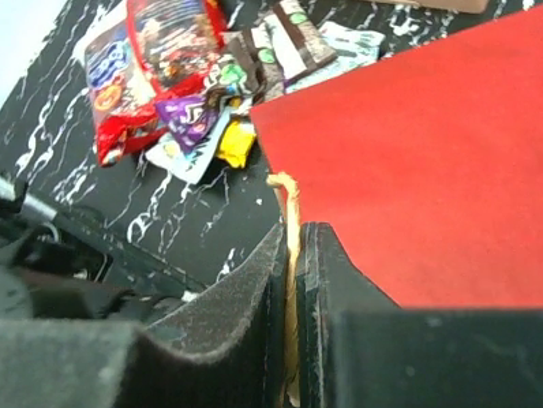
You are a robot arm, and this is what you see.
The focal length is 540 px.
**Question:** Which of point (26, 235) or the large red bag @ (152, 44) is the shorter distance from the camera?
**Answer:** point (26, 235)

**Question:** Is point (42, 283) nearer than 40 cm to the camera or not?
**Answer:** yes

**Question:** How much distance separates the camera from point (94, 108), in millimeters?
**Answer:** 627 mm

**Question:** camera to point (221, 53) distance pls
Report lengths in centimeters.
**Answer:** 54.0 cm

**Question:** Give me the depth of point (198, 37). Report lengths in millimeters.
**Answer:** 598 mm

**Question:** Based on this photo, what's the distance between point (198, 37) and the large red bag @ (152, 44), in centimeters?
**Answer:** 5.4 cm

